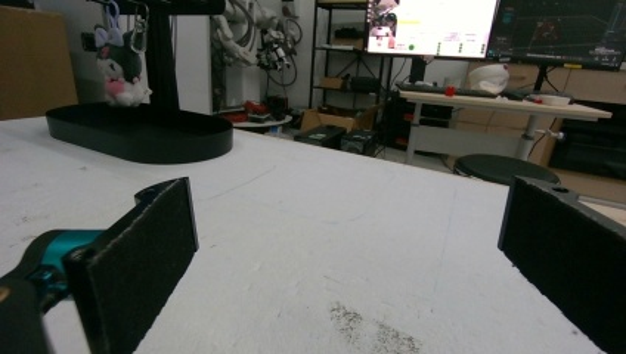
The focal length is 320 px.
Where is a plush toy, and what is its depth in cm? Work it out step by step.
Position in the image: (127, 92)
Edges: (100, 69), (140, 60)
Size in pixels = sqrt((140 - 100)^2 + (69 - 60)^2) = 41 px
True size: about 6.0 cm
Distance = focal length * true size / size in pixels = 320 * 6.0 / 41 = 46.8 cm
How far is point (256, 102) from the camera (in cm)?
309.0
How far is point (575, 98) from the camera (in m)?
1.86
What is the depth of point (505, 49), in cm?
155.1
